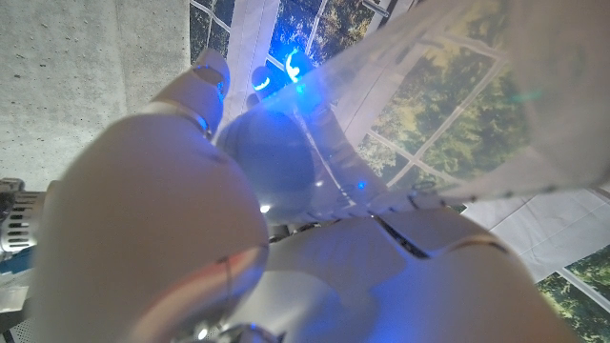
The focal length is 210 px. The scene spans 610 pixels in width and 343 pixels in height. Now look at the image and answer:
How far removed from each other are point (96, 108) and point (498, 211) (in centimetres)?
109.4

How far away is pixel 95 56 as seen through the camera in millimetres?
623

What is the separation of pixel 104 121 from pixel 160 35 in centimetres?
33.5

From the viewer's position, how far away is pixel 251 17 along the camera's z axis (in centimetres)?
55.9

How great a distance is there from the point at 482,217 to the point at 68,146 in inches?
45.44

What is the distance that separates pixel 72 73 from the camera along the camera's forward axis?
611mm

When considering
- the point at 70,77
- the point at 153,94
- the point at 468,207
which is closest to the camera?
the point at 468,207

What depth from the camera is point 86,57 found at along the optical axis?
60.9 cm

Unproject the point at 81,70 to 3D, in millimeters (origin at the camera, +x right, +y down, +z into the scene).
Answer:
(-634, -281, 619)

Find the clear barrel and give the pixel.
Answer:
(400, 124)

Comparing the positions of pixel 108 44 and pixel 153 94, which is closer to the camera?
pixel 108 44

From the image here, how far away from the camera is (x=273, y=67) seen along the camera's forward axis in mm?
565

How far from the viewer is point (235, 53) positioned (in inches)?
24.68

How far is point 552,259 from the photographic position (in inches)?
13.63

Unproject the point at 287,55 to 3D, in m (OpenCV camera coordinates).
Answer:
(-0.032, -0.276, 0.531)

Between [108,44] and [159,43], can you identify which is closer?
[108,44]

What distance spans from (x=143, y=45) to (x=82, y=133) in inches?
13.47

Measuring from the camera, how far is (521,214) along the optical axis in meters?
0.353
